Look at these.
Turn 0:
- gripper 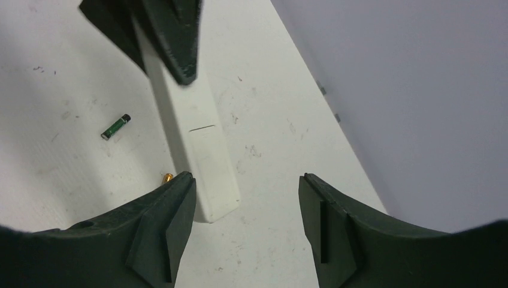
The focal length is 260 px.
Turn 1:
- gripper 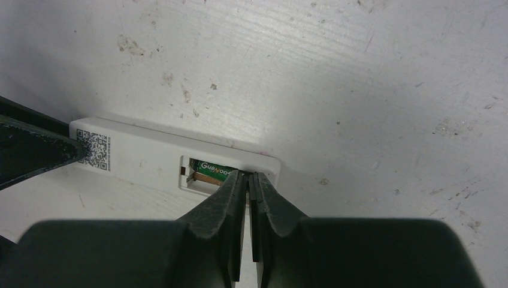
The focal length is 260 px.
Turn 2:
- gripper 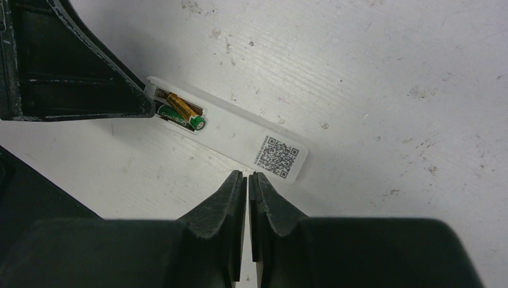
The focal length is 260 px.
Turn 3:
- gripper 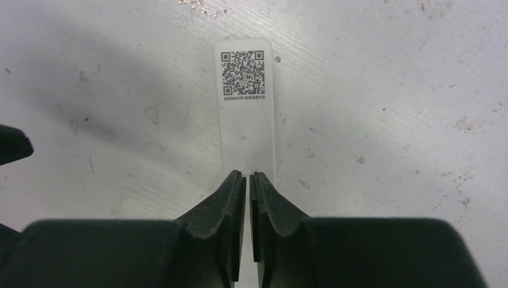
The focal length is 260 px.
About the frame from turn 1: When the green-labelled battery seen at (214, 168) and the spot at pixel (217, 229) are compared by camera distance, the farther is the green-labelled battery seen at (214, 168).
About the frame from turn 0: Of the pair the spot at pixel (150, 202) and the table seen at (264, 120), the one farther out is the table seen at (264, 120).
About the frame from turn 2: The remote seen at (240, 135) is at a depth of 23.1 centimeters.
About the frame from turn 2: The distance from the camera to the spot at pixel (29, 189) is 27.9 centimeters.
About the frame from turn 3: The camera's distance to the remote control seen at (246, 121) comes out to 16.3 centimeters.
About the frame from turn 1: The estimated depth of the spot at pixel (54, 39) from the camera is 18.8 centimeters.
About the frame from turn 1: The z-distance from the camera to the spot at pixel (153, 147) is 16.7 centimeters.
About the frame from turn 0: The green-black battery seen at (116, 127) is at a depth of 32.6 centimeters.
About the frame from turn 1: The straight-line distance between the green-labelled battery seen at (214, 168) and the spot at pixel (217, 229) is 10.1 centimeters.
